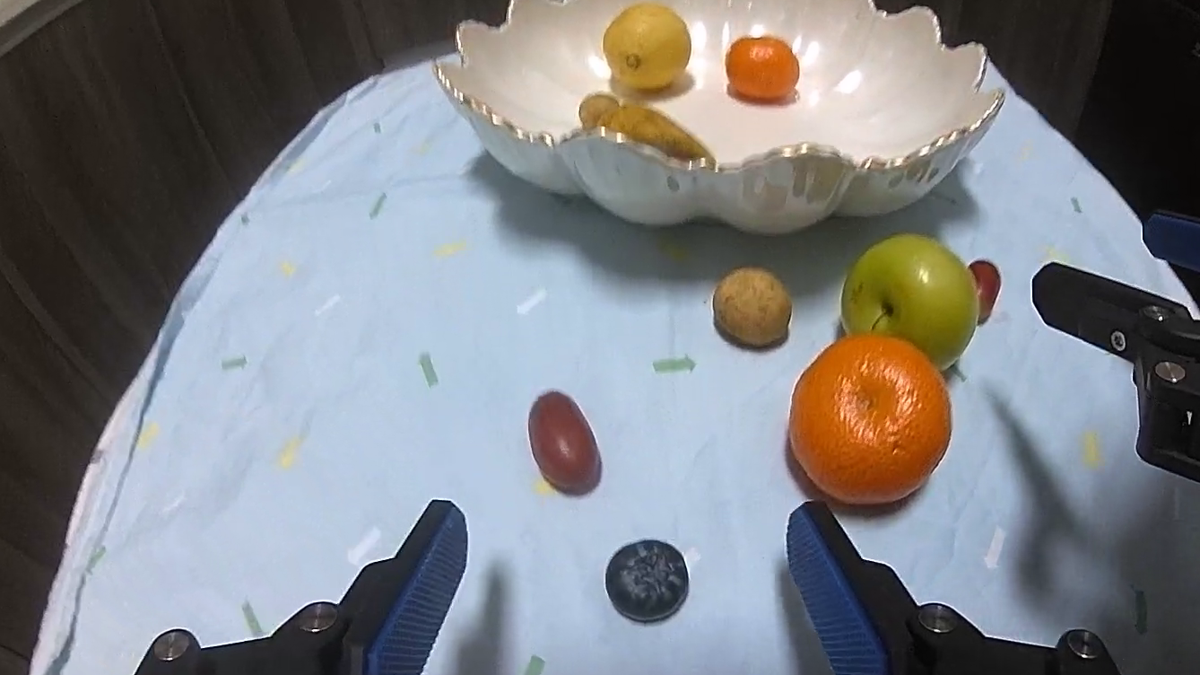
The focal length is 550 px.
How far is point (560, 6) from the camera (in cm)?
30.5
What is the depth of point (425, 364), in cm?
19.5
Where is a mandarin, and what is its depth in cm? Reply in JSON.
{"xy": [873, 405], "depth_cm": 13.0}
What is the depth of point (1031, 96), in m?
0.553
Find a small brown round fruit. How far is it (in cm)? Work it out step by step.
Location: (748, 303)
Opposite edges: (752, 267), (752, 346)
Apparent size = 346 - 267 = 79 px
Actual size ≈ 2.7 cm
Distance = focal length × actual size / apparent size = 550 × 2.7 / 79 = 18.8 cm
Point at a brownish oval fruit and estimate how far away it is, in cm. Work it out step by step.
Location: (564, 445)
Opposite edges: (546, 393), (579, 493)
Apparent size = √((579 - 546)² + (493 - 393)²) = 105 px
Actual size ≈ 3.2 cm
Distance = focal length × actual size / apparent size = 550 × 3.2 / 105 = 16.8 cm
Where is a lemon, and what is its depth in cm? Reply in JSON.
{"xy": [648, 40], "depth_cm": 27.1}
